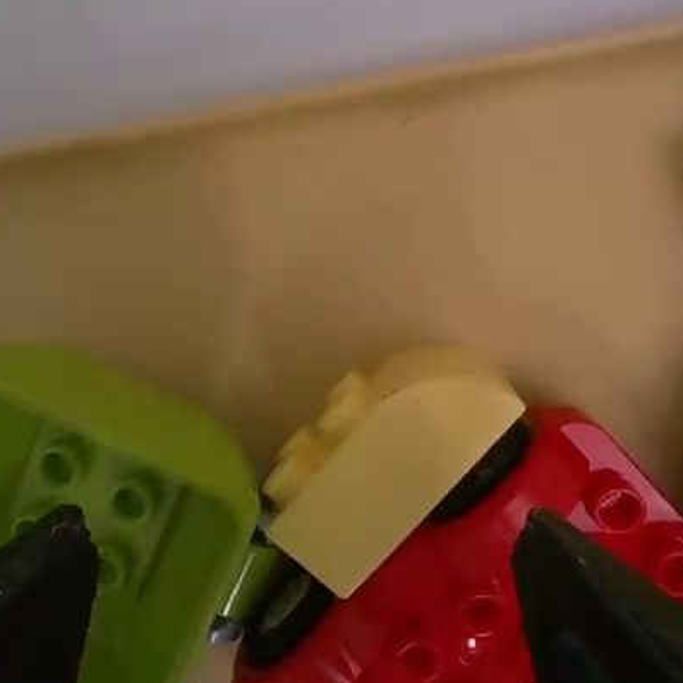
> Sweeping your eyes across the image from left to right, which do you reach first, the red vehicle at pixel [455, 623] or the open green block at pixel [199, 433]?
The open green block.
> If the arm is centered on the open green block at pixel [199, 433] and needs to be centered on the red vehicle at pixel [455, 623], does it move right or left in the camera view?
Right.
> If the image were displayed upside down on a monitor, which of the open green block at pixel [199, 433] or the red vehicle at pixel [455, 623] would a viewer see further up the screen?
The red vehicle.
